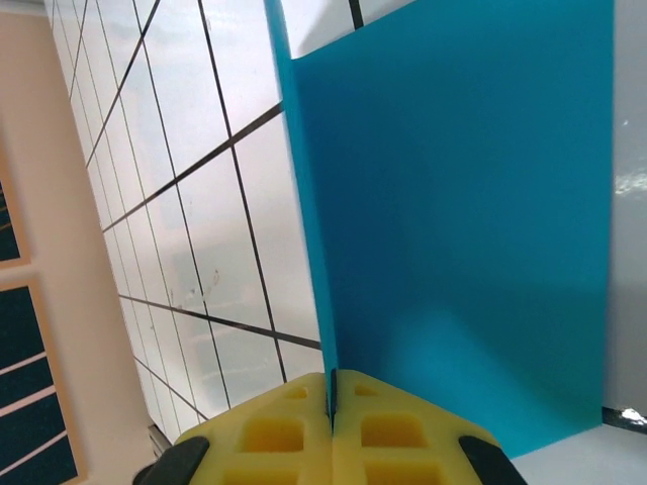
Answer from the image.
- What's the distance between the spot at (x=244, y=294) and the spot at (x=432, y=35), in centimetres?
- roughly 17.0cm
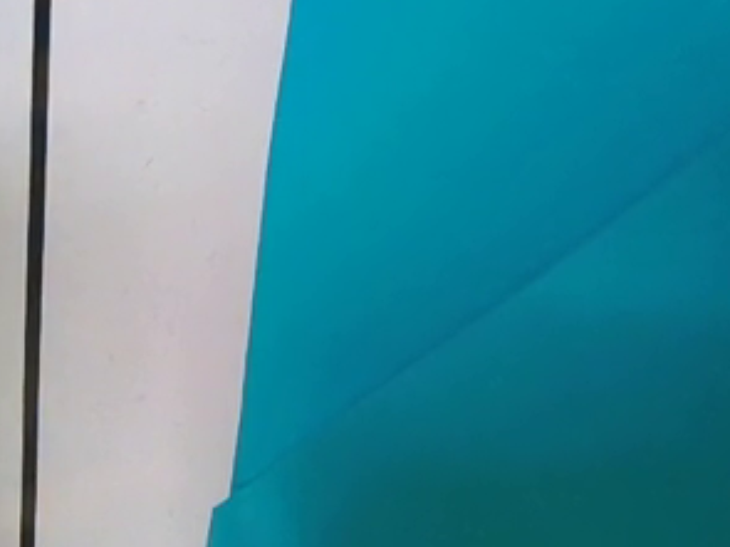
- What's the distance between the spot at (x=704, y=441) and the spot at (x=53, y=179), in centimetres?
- roughly 8.8cm
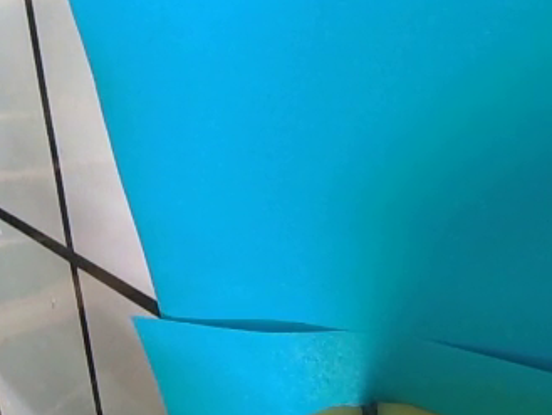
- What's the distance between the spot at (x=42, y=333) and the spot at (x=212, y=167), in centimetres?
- roughly 12.1cm
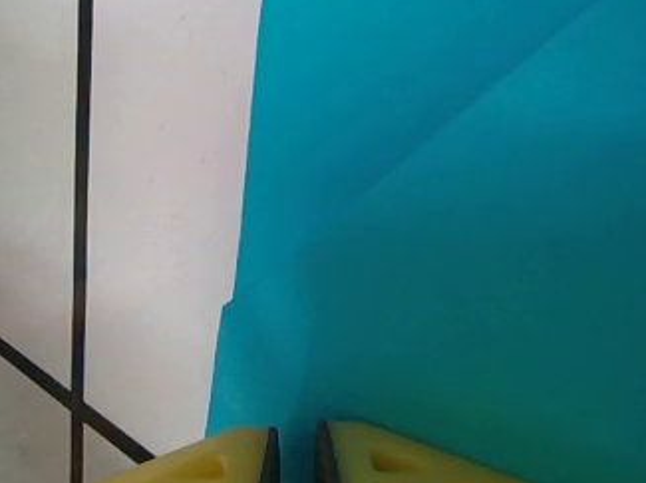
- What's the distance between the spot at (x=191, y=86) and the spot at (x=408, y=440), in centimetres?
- roughly 5.3cm
